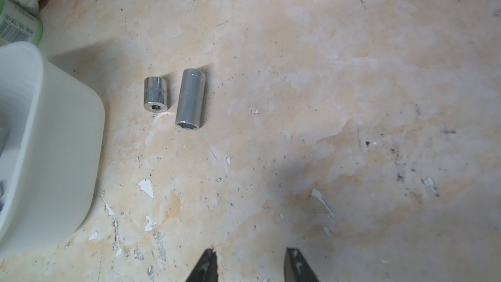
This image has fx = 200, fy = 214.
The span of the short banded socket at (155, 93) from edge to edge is 1.9 cm.
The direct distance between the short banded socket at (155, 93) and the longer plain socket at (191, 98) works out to 3.8 cm.
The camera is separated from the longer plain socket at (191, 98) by 16.8 cm.
